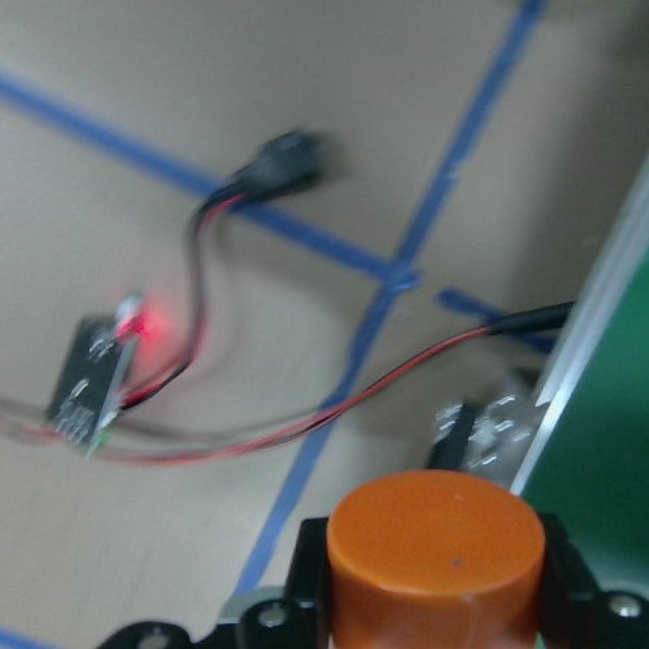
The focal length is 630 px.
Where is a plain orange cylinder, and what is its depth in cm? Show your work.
Position in the image: (436, 550)
Edge pixels: (330, 559), (542, 559)
Size in the image = 542 - 330 = 212 px
Physical size: about 4.3 cm
Distance = focal length * physical size / size in the image = 630 * 4.3 / 212 = 12.8 cm
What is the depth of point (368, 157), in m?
0.28
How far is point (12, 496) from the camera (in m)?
0.30
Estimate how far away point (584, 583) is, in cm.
12.1
